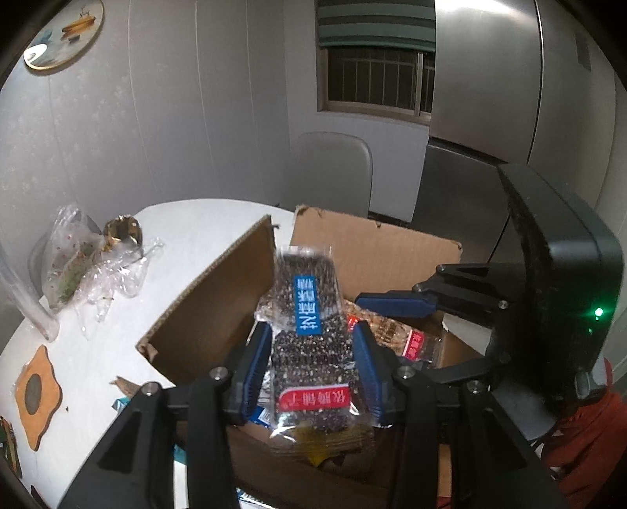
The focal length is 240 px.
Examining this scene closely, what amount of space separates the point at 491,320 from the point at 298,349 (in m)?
0.118

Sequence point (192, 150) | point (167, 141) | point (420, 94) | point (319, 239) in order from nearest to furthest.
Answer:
point (319, 239) → point (167, 141) → point (192, 150) → point (420, 94)

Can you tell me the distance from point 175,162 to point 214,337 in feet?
4.098

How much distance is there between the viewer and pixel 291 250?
0.561ft

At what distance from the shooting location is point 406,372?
0.252ft

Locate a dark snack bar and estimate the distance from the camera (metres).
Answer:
(310,333), 0.120 metres

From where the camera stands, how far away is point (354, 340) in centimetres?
11.1

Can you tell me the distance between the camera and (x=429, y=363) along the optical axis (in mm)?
150

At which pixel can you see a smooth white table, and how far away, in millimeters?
[188, 235], 491 millimeters

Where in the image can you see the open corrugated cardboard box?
(376,243)

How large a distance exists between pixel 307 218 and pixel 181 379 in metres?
0.162

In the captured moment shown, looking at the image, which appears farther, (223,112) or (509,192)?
(223,112)

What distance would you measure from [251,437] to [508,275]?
0.866 ft

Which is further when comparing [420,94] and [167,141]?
[420,94]

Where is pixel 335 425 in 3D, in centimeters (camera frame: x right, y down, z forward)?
(1.0, 7.2, 9.0)

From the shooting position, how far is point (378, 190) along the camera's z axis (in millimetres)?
1831

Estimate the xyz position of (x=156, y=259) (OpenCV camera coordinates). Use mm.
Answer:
(-332, -12, 434)

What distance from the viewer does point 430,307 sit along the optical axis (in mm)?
144

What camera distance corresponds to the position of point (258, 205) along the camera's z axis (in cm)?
57.3

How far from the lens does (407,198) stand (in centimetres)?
175.2
